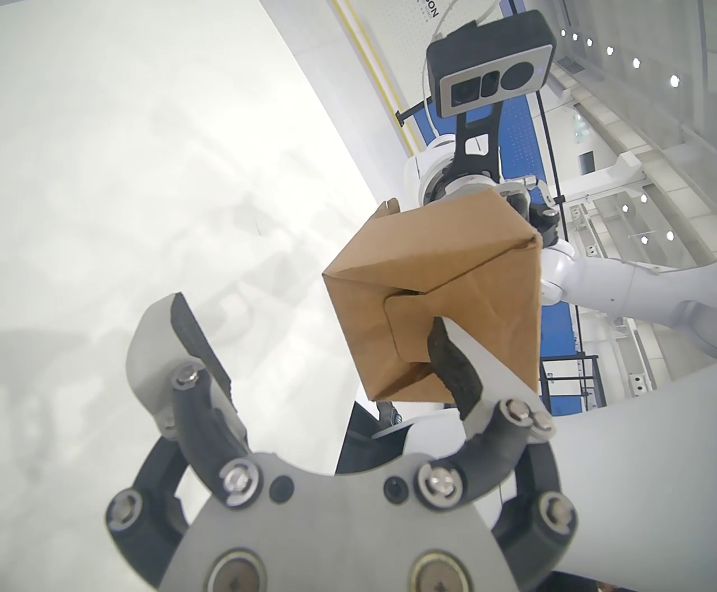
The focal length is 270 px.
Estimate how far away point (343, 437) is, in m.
0.425
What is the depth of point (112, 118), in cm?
23.5
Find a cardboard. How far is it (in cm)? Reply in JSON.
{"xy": [464, 259], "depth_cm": 9.5}
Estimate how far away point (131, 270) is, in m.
0.237
